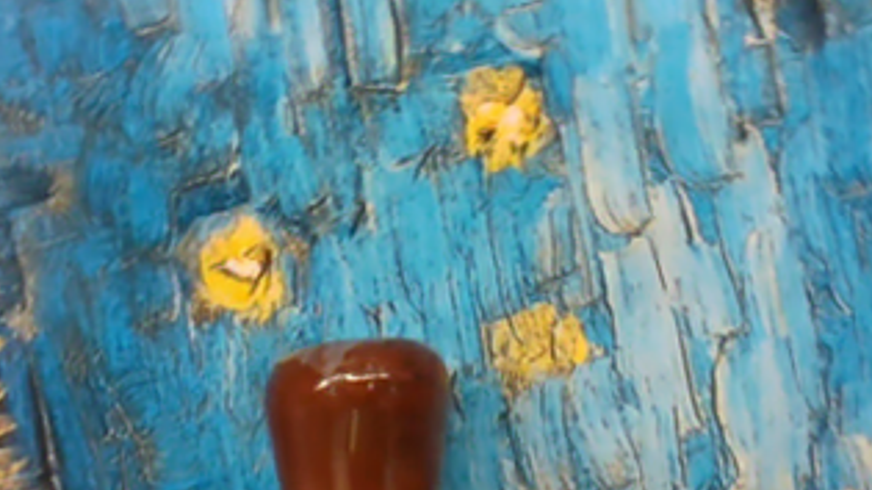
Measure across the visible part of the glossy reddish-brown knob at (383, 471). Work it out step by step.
Actual span ≈ 3.2 cm
Edges: (279, 479), (442, 468)
Span in pixels = √((442 - 279)² + (479 - 468)²) = 163 px
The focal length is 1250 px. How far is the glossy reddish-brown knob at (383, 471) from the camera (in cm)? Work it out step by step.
Distance from the camera = focal length × actual span / span in pixels = 1250 × 3.2 / 163 = 24.5 cm
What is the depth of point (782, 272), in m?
0.291
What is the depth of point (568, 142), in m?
0.292
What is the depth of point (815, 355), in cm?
29.1
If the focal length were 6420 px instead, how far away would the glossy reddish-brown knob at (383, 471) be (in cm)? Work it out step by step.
Distance from the camera = focal length × actual span / span in pixels = 6420 × 3.2 / 163 = 126.0 cm
